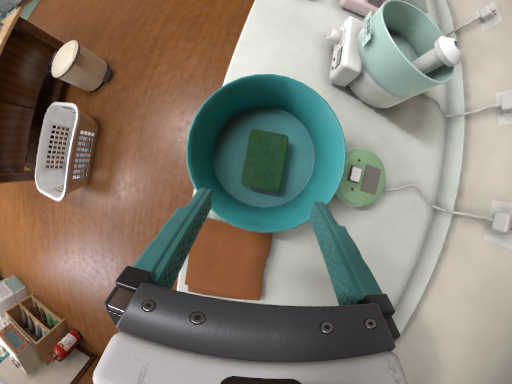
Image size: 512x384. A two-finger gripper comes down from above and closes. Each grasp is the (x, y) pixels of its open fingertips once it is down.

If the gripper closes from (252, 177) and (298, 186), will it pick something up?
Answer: No

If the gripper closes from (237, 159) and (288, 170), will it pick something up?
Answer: Yes

